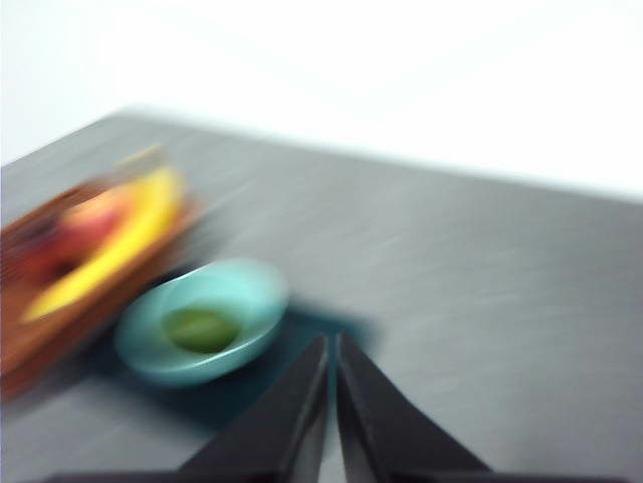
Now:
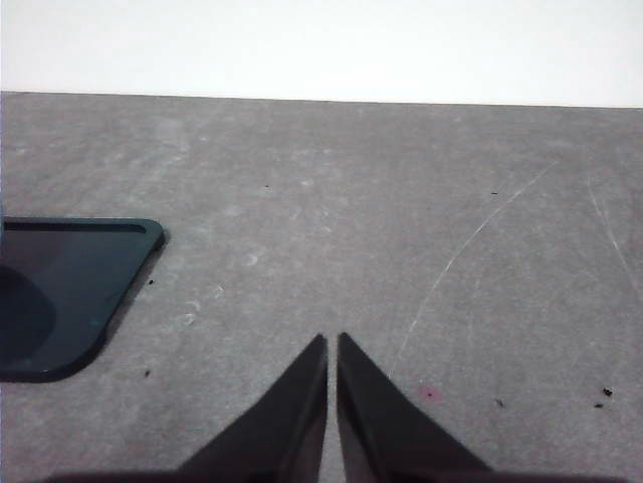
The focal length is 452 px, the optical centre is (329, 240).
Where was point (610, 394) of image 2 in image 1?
out of view
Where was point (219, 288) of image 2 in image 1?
hidden
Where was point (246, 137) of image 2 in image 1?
[445, 225]
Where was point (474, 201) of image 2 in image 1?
out of view
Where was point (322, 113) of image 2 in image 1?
[522, 200]
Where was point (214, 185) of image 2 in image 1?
[414, 285]
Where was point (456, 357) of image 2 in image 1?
out of view
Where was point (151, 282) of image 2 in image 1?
hidden
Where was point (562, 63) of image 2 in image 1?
out of view
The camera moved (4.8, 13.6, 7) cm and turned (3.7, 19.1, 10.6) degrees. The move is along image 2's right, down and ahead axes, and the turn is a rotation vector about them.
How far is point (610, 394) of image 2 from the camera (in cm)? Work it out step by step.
In image 1: out of view, so can't triangulate
Estimated depth ≈ 25.2 cm
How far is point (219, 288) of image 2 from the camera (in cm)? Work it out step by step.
In image 1: hidden, so can't triangulate
Estimated depth ≈ 32.0 cm
